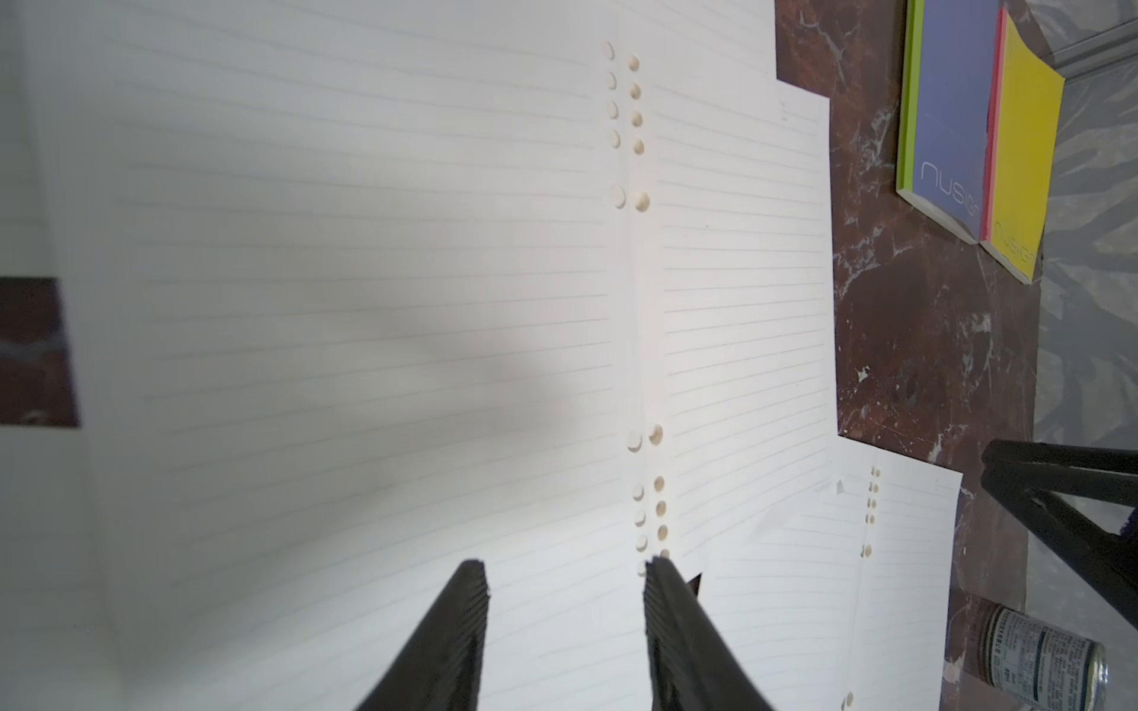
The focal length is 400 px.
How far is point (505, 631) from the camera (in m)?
0.135
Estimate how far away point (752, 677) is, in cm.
20.4
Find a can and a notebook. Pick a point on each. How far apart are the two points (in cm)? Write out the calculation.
Can: pixel (1029, 643), depth: about 36.9 cm
Notebook: pixel (1029, 85), depth: about 39.7 cm
Gap across the image: about 50.5 cm
Depth gap = 39.7 - 36.9 = 2.8 cm
Distance = sqrt(gap across the image^2 + depth gap^2) = sqrt(50.5^2 + 2.8^2) = 50.6 cm
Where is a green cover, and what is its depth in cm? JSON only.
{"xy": [910, 105], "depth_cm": 27.9}
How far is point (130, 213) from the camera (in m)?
0.090
